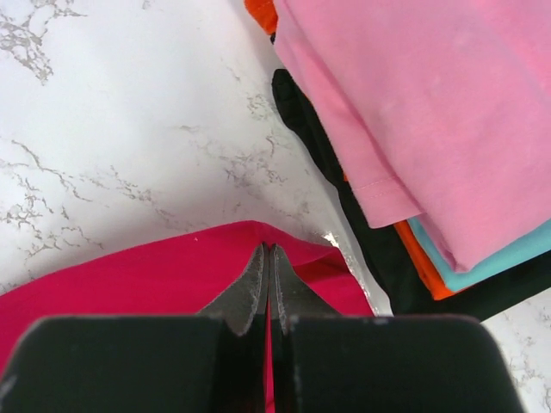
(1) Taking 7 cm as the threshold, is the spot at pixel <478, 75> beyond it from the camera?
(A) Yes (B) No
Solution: A
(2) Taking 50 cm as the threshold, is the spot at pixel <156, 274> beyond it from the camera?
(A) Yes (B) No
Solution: B
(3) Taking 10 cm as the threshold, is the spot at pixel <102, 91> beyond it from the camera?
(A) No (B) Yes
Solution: B
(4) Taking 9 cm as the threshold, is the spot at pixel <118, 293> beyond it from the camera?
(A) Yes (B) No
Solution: A
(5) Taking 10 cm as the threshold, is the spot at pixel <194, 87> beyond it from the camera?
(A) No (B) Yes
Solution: B
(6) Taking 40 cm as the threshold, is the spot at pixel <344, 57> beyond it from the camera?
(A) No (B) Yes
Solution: A
